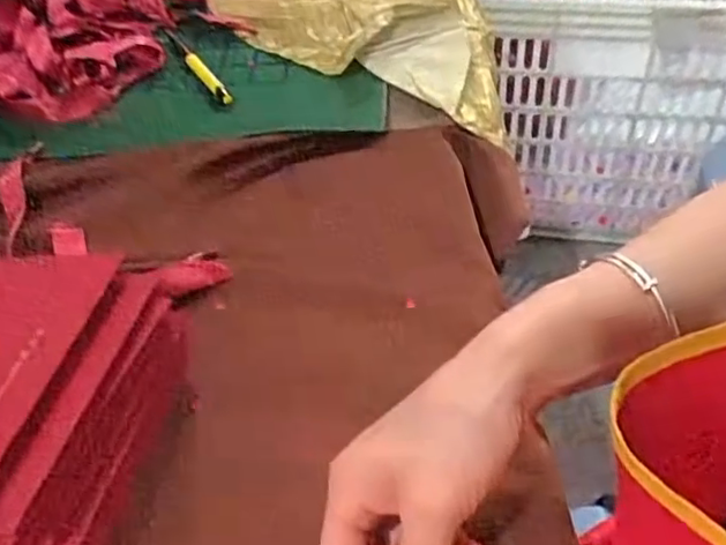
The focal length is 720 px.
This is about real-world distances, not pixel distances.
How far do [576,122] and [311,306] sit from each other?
0.695 m

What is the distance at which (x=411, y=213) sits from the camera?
0.492 meters

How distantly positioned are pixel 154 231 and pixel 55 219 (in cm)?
7.3

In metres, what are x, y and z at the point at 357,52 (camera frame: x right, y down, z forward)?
(-0.005, -0.178, 0.579)

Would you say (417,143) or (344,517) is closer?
(344,517)

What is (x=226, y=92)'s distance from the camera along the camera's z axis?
574mm

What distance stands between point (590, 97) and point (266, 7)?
0.503 meters

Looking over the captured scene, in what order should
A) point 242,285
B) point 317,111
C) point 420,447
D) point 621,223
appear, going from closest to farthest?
point 420,447
point 242,285
point 317,111
point 621,223

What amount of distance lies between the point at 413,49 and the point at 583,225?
26.50 inches

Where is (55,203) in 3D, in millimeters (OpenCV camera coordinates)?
(-217, -48, 505)

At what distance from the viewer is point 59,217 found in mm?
495

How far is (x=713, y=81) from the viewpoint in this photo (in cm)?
94.5

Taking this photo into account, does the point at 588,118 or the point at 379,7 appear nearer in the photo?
the point at 379,7

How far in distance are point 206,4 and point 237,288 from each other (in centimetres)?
34.0

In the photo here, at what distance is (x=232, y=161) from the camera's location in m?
0.517

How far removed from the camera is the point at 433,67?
0.571 metres

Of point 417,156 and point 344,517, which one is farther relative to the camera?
point 417,156

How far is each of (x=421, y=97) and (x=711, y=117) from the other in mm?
569

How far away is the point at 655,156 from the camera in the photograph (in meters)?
1.031

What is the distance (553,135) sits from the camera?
103.9 centimetres

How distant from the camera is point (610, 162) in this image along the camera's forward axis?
1.087m

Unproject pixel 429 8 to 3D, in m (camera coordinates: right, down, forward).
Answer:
(0.059, -0.231, 0.626)

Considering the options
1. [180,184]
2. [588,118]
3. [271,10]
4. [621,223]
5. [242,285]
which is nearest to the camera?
[242,285]
